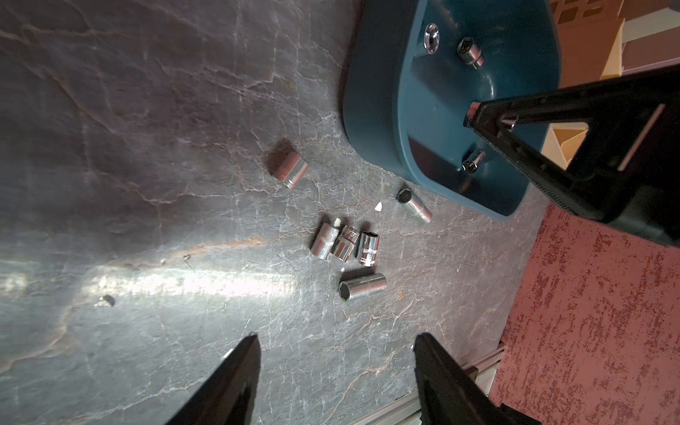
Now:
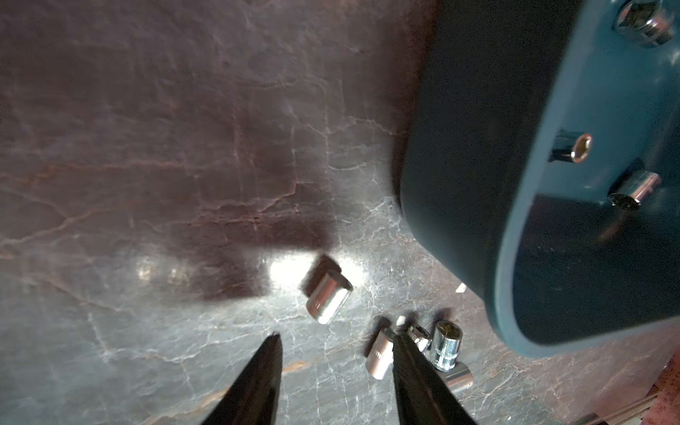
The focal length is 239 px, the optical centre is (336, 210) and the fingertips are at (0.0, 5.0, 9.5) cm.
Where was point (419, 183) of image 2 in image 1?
[354, 88]
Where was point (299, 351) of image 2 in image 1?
[259, 226]
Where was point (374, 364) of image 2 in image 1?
[318, 248]
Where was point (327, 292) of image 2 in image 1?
[290, 164]
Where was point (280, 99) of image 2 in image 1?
[270, 9]
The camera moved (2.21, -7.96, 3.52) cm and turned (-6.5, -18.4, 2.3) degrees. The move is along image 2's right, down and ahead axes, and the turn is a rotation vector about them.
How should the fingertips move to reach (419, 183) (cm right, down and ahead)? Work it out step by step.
Match in image 1: (354, 88)
Lens distortion: small
With the camera's turn undone = (354, 88) rotated by (6.5, 18.4, -2.3) degrees = (434, 37)
Shift in y = 37 − 183 = -146 px
Pixels from centre = 37 − 210 = -173 px
Depth = (focal length × move down − pixels from centre × move ahead) / shift = (239 × (-7.96) − (-173) × 3.52) / (-146) = (-1902.44 − (-608.96)) / (-146) = -1293.48 / (-146) = 8.9 cm
Right of the camera = (x − centre x) × depth / focal length = (419 − 336) × 8.9 / 239 = 3.1 cm
Down from the camera = (y − centre y) × depth / focal length = (183 − 210) × 8.9 / 239 = -1.0 cm
Offset = (right, down, depth) − fingertips = (3.1, -1.0, 8.9) − (0.0, 5.0, 9.5) = (3.1, -6.0, -0.6) cm
Would the fingertips close on that exact spot? no
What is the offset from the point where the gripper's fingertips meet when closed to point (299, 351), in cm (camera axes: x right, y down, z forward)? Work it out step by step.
Match in image 1: (259, 226)
Lens distortion: small
With the camera's turn undone = (259, 226) rotated by (6.5, 18.4, -2.3) degrees = (339, 200)
Shift in y = 200 − 351 = -151 px
Pixels from centre = 200 − 210 = -10 px
Depth = (focal length × move down − pixels from centre × move ahead) / shift = (239 × (-7.96) − (-10) × 3.52) / (-151) = (-1902.44 − (-35.2)) / (-151) = -1867.24 / (-151) = 12.4 cm
Right of the camera ≈ -1.9 cm
Down from the camera ≈ 6.9 cm
Offset = (right, down, depth) − fingertips = (-1.9, 6.9, 12.4) − (0.0, 5.0, 9.5) = (-1.9, 1.9, 2.9) cm
Would the fingertips close on that exact spot? no
